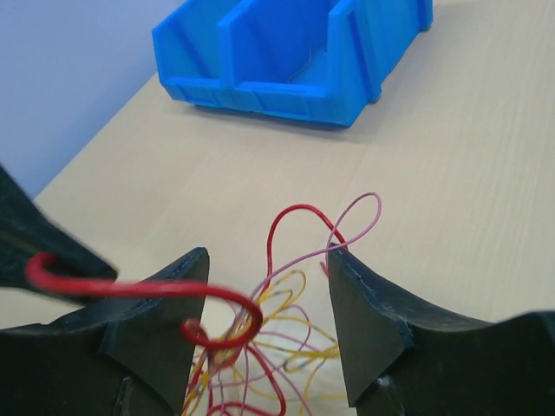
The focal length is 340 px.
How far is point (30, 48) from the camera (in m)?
0.551
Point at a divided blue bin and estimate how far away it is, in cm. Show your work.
Position in the image: (299, 60)
Edge pixels: (157, 63), (396, 63)
Apparent span = 396 - 157 = 239 px
Real span ≈ 31.5 cm
Depth = focal length * real span / apparent span = 340 * 31.5 / 239 = 44.8 cm
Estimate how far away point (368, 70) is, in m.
0.336
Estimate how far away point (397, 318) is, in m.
0.072
